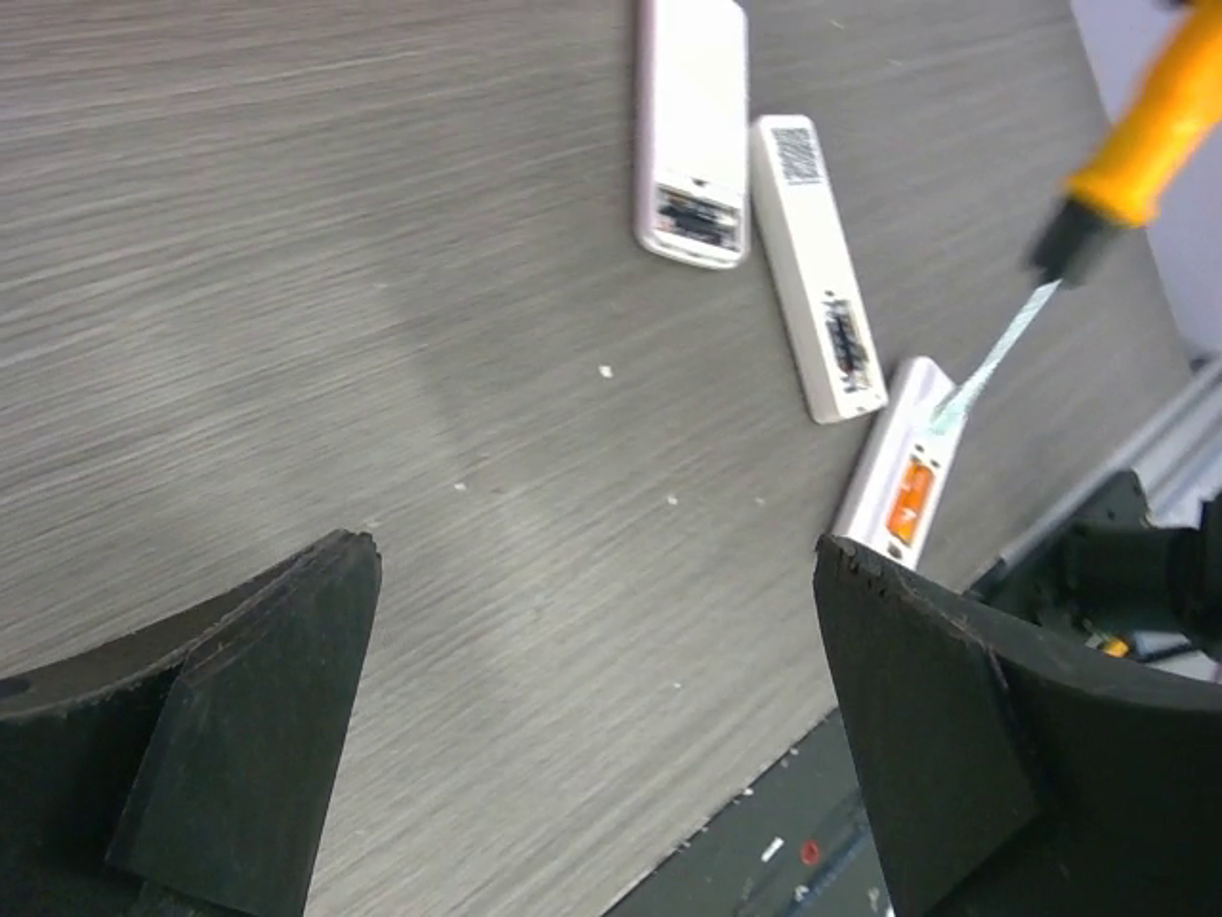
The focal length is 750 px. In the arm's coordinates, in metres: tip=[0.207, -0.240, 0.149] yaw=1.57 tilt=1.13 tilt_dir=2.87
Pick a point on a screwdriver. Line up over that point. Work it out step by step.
Screwdriver: at (1110, 199)
Spot straight below the gripper: (409, 575)
Gap right in the image ≈ 0.086 m
Gap up in the image ≈ 0.071 m
Image right, in the arm's axes = (cos(yaw), sin(yaw)) = (cos(1.57), sin(1.57)) = (0.001, 1.000)
Image up, in the arm's axes = (-sin(yaw), cos(yaw)) = (-1.000, 0.001)
Move = gap right × image right + gap up × image up = 0.086 × (0.001, 1.000) + 0.071 × (-1.000, 0.001) = (-0.071, 0.086) m
Target = tip + move = (0.207, -0.240) + (-0.071, 0.086) = (0.136, -0.154) m
Distance to move = √((-0.071)² + 0.086²) = 0.112 m
Lined up before the move (within 0.02 m)? 0.112 ≥ 0.02, so no
